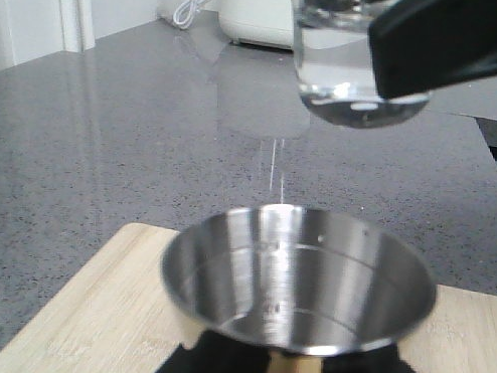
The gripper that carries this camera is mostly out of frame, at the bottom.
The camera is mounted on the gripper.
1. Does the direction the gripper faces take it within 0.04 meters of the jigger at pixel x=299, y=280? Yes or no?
Yes
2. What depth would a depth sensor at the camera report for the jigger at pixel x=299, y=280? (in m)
I'd estimate 0.110 meters.
